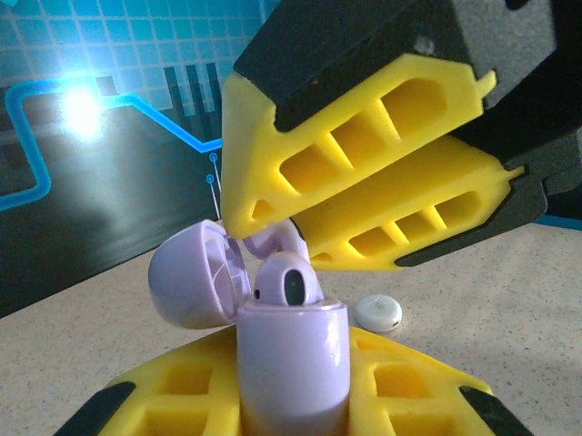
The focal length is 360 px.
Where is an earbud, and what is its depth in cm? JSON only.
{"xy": [285, 282], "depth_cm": 6.1}
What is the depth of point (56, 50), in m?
0.483
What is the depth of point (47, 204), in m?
0.505
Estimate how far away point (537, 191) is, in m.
0.081
